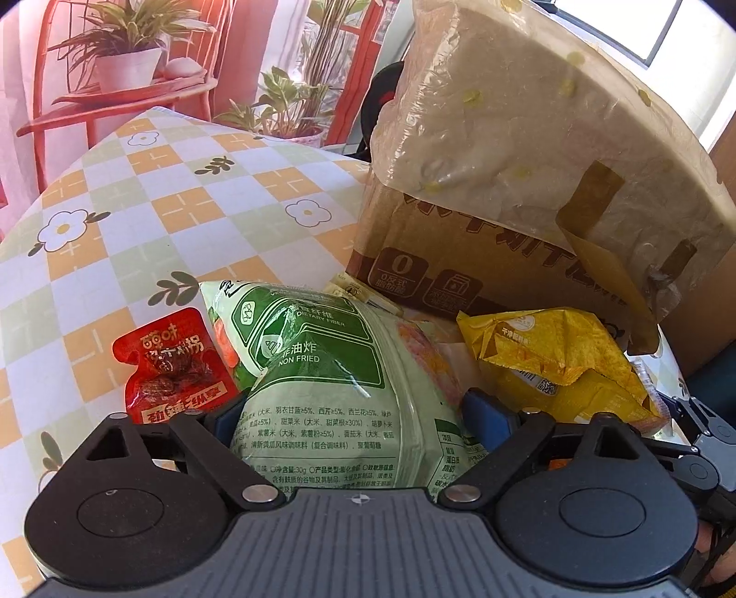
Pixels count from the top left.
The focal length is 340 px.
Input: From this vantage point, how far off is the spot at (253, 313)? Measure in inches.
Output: 5.4
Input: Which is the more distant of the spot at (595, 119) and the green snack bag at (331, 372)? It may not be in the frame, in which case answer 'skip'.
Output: spot at (595, 119)
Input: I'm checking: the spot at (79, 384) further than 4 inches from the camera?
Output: yes
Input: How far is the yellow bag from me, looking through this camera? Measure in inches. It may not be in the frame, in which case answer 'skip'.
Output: 5.9
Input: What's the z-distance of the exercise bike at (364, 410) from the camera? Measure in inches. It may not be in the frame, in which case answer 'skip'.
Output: skip
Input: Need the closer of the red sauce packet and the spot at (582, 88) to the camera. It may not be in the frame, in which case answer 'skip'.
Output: spot at (582, 88)
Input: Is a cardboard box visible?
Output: yes
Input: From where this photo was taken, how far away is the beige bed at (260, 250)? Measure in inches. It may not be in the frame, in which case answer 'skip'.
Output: skip
